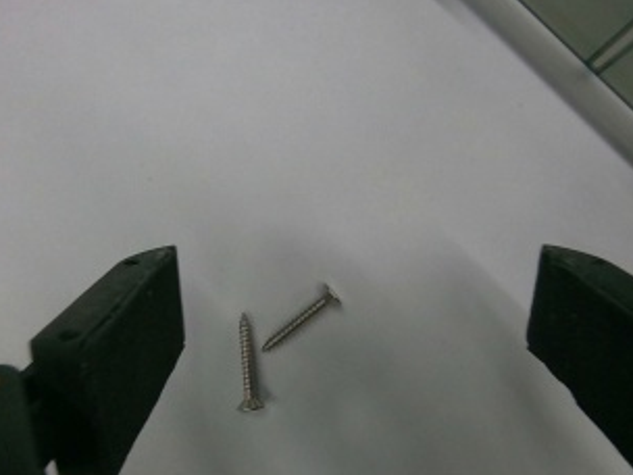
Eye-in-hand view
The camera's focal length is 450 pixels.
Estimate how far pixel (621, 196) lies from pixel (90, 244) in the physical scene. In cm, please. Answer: 14.6cm
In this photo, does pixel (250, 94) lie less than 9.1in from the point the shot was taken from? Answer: yes
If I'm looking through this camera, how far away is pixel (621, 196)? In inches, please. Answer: 4.8in
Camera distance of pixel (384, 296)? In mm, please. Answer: 120mm
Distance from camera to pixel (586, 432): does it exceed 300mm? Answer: no
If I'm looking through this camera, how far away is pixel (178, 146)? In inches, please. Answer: 5.0in
